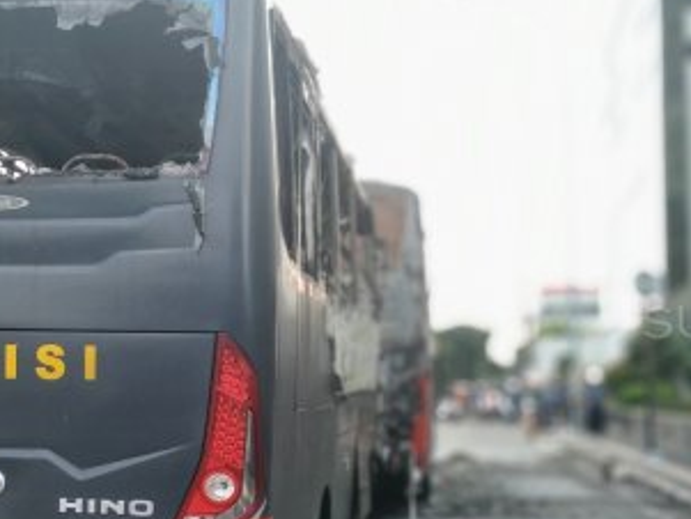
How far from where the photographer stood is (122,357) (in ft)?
15.7

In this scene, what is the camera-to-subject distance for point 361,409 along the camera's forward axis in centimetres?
904

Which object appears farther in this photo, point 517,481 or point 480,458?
point 480,458

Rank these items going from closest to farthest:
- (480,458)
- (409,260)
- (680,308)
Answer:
(409,260) < (480,458) < (680,308)

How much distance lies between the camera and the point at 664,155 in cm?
7347

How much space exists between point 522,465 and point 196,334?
22362 mm

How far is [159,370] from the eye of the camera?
4.77 meters

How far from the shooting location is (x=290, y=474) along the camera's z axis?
5.45 metres

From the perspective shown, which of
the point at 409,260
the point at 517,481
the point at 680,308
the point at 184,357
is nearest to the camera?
the point at 184,357

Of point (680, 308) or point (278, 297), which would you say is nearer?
point (278, 297)

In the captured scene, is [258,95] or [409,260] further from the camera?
[409,260]

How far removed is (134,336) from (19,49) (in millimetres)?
1255

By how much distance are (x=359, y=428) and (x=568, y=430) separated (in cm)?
3600

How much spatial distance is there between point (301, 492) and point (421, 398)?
9675 millimetres

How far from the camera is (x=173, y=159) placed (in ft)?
16.1

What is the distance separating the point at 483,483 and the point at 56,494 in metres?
16.3

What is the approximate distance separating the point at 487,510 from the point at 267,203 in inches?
452

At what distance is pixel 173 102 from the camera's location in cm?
500

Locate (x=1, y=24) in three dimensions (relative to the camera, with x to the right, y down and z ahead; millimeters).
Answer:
(-1347, -924, 5097)

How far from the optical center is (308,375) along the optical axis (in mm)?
5983

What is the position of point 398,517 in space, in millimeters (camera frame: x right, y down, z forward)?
(567, 2782, 14183)

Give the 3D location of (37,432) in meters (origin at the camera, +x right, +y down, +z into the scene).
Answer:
(-1.13, 0.64, 4.75)

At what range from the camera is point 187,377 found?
188 inches
